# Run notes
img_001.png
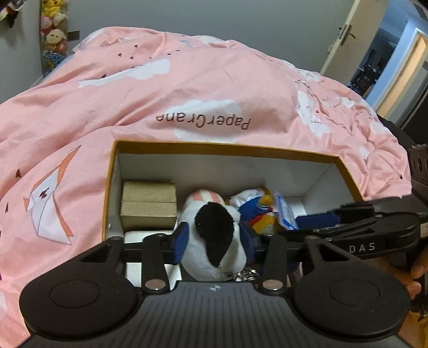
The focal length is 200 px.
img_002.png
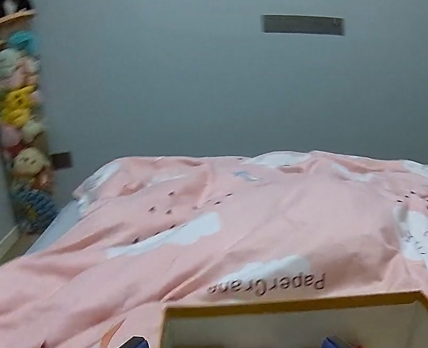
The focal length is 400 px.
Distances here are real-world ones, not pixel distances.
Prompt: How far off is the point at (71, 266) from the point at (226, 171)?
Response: Estimated: 50.8 cm.

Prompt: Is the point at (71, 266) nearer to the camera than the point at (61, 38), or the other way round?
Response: The point at (71, 266) sits closer.

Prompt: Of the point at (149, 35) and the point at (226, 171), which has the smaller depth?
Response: It's the point at (226, 171).

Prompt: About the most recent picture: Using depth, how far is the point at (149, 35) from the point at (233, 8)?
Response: Around 43.4 cm.

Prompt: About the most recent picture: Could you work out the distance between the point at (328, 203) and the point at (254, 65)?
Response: 143.0 cm or so.

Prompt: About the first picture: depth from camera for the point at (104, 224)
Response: The depth is 11.8 cm.

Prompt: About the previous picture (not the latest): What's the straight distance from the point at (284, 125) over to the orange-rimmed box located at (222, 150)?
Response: That's roughly 24.8 cm.

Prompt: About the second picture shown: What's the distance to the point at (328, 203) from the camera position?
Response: The point at (328, 203) sits about 64.8 cm away.

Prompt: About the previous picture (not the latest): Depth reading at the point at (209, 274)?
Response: 13.9 cm from the camera.

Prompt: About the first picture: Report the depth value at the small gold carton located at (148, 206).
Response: Depth: 19.4 cm.

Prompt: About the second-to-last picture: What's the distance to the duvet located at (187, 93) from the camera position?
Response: It's 34.5 cm away.

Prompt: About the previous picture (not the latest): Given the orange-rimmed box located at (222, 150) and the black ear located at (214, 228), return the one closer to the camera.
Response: I'd say the black ear.

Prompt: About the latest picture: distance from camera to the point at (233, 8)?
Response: That's 187.6 cm.

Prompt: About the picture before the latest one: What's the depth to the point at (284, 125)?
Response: Depth: 39.0 cm.

